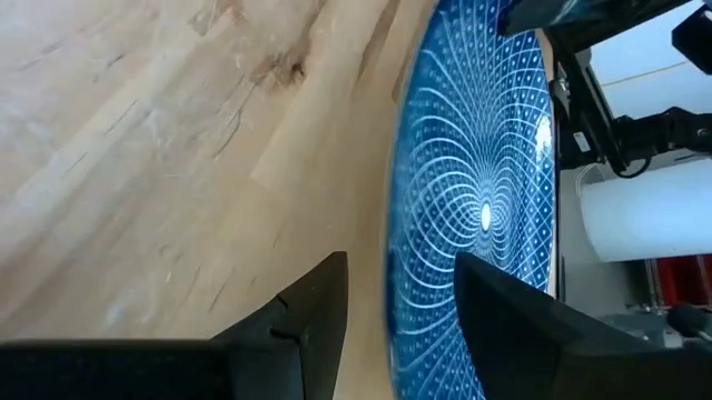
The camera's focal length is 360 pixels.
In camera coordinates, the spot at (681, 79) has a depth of 1.54 m.
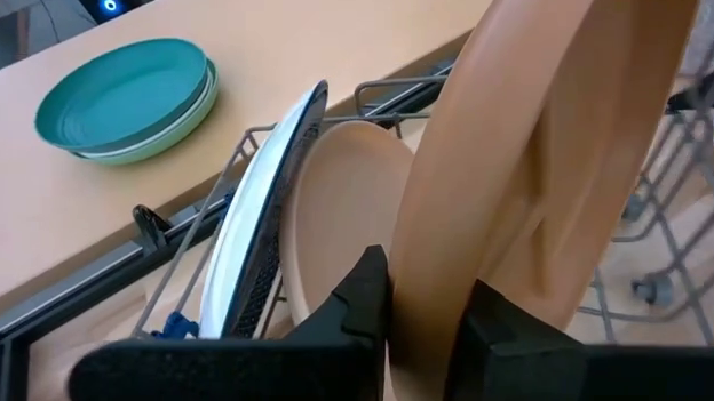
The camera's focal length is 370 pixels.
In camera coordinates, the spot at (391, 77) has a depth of 0.54 m.
